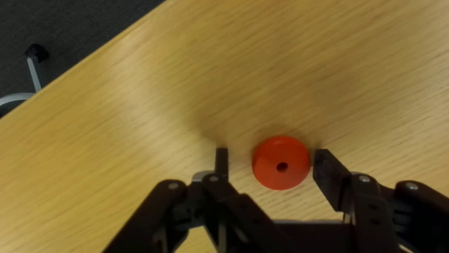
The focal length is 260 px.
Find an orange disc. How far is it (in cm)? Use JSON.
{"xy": [280, 158], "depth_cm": 15.7}
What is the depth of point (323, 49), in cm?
14.3
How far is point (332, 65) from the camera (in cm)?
14.7
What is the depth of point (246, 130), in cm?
16.2
